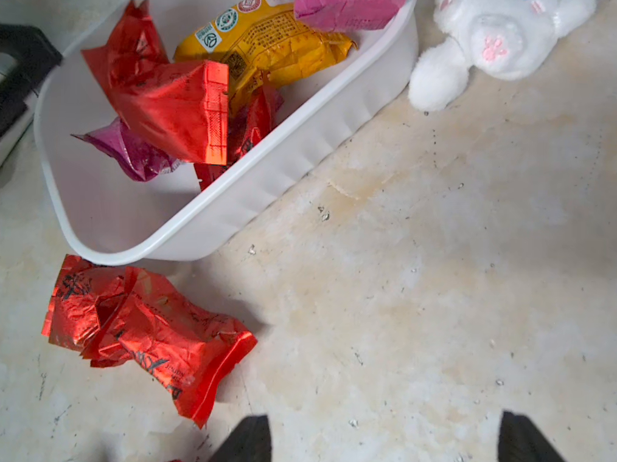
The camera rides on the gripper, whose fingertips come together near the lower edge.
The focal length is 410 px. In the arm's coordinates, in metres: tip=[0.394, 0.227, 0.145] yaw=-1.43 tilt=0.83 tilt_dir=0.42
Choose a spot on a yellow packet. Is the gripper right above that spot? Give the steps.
Yellow packet: pixel (257, 38)
Going straight down, the gripper lands at: (442, 394)
Offset right in the picture ≈ -0.090 m
Offset up in the picture ≈ 0.182 m
Picture right, in the arm's axes = (cos(yaw), sin(yaw)) = (cos(-1.43), sin(-1.43)) = (0.140, -0.990)
Picture up, in the arm's axes = (-sin(yaw), cos(yaw)) = (0.990, 0.140)
Move = offset right * picture right + offset up * picture up = -0.090 * (0.140, -0.990) + 0.182 * (0.990, 0.140) = (0.168, 0.115) m
Goal = tip + move = (0.394, 0.227) + (0.168, 0.115) = (0.562, 0.342) m
Distance to move = sqrt(0.168^2 + 0.115^2) = 0.204 m
Lined up (within 0.02 m)? 0.204 >= 0.02, so no
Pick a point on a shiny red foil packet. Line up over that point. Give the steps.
Shiny red foil packet: pixel (119, 314)
Going straight down, the gripper lands at: (442, 394)
Offset right in the picture ≈ -0.176 m
Offset up in the picture ≈ 0.037 m
Picture right, in the arm's axes = (cos(yaw), sin(yaw)) = (cos(-1.43), sin(-1.43)) = (0.140, -0.990)
Picture up, in the arm's axes = (-sin(yaw), cos(yaw)) = (0.990, 0.140)
Move = offset right * picture right + offset up * picture up = -0.176 * (0.140, -0.990) + 0.037 * (0.990, 0.140) = (0.012, 0.179) m
Goal = tip + move = (0.394, 0.227) + (0.012, 0.179) = (0.406, 0.406) m
Distance to move = sqrt(0.012^2 + 0.179^2) = 0.179 m
Lined up before moving (within 0.02 m)? 0.179 >= 0.02, so no
